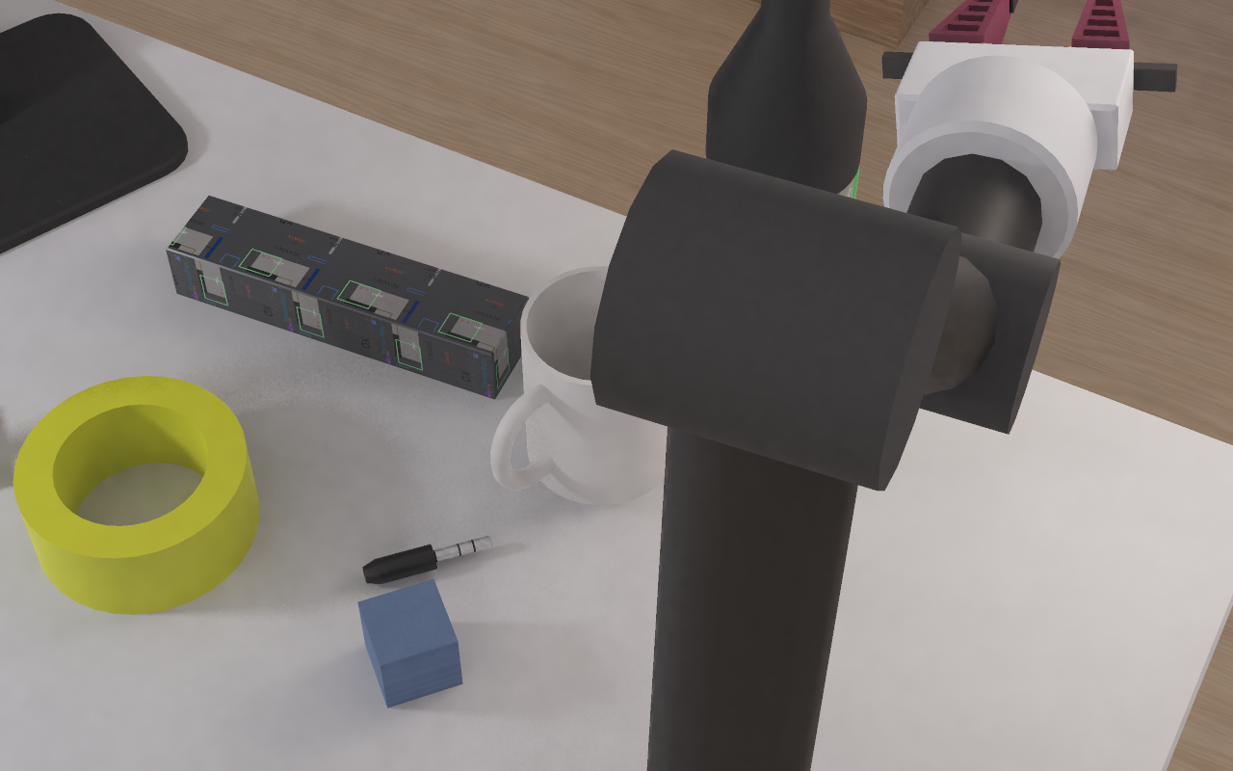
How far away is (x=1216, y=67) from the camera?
2553mm

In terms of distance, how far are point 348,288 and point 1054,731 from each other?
1.422ft

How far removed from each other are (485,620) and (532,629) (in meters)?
0.02

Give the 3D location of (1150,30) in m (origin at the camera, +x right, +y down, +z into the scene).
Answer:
(0.690, -0.458, 2.600)

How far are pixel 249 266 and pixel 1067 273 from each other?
4.678 feet

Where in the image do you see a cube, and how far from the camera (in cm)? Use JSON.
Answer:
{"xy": [410, 643], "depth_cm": 93.9}

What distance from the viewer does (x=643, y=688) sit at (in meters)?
0.97

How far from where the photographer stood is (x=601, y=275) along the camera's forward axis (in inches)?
39.98

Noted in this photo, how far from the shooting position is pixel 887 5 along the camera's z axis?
2.53 metres

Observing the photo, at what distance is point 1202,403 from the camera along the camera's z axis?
2.20 meters

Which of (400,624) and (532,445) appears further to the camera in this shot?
(532,445)

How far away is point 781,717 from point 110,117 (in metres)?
0.80

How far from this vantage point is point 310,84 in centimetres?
253.5

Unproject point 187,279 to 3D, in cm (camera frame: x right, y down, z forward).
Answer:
(-23.8, -5.9, 111.7)

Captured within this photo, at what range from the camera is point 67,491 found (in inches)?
40.12

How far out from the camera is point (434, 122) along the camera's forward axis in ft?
8.17

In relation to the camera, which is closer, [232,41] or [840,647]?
[840,647]
